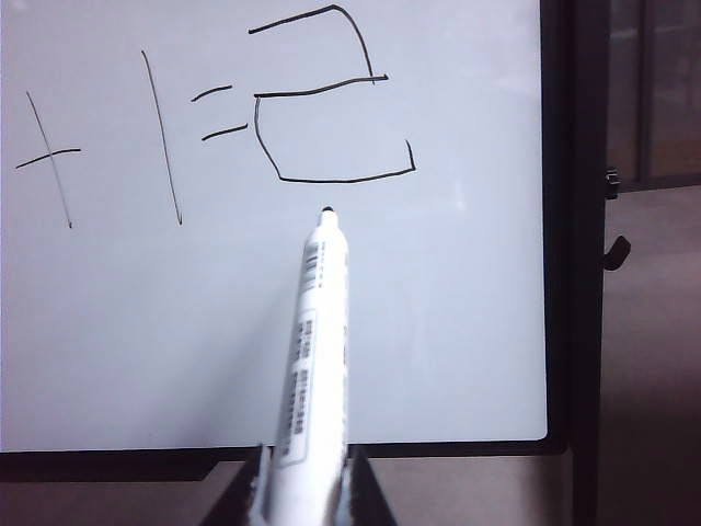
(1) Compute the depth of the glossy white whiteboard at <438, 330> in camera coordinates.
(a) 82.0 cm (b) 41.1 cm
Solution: (b) 41.1 cm
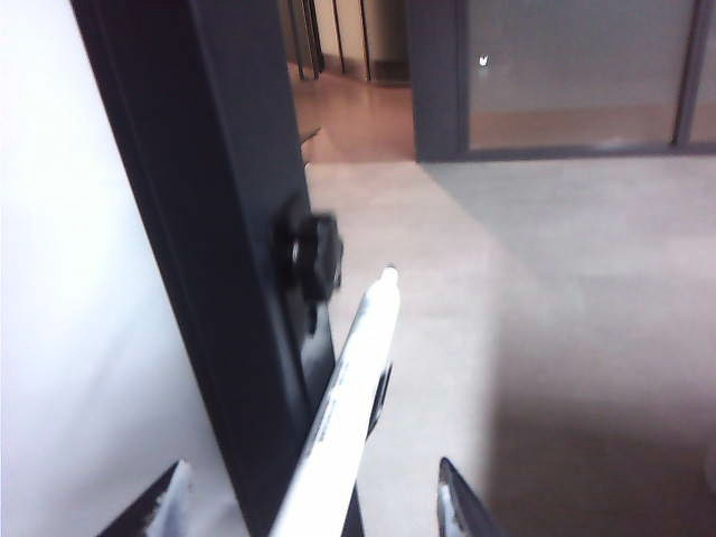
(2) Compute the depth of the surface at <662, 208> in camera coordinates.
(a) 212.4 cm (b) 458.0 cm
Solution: (a) 212.4 cm
